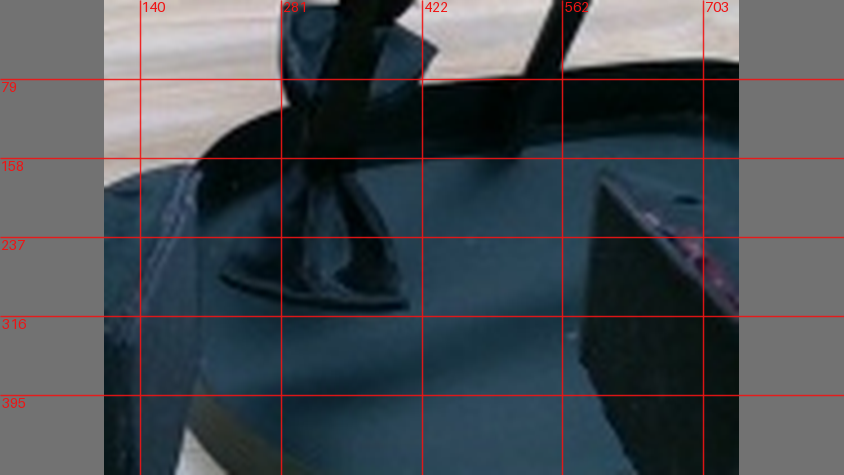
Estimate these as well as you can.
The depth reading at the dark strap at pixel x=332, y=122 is 25.7 cm.
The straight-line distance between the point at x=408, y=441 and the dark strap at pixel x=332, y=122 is 10.0 cm.
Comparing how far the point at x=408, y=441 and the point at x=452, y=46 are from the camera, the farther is the point at x=452, y=46.
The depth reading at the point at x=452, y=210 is 35.3 cm.
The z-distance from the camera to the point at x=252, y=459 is 25.5 cm.
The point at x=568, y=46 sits 33.5 cm from the camera.
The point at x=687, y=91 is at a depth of 40.4 cm.
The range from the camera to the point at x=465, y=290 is 33.1 cm.
